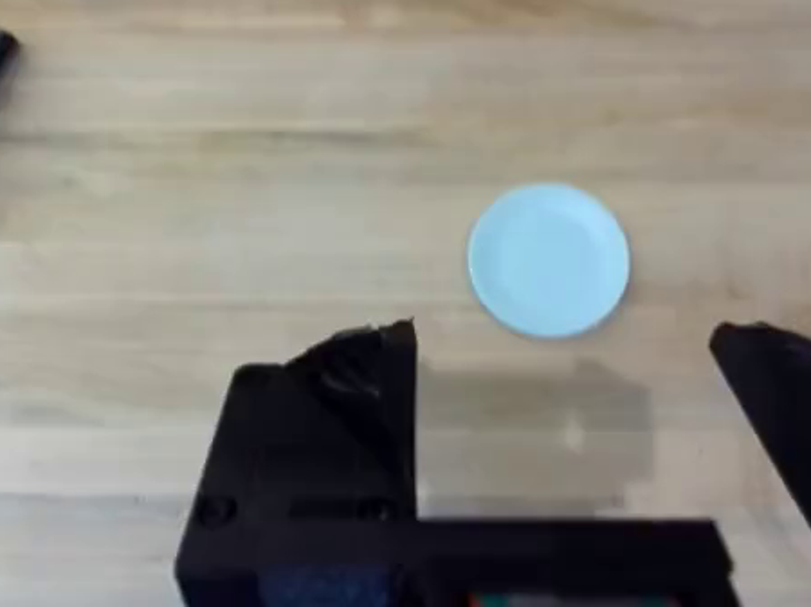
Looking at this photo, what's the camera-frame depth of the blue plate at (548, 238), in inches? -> Roughly 18.8 inches.
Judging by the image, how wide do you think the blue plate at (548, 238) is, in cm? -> Best guess: 11.3 centimetres.
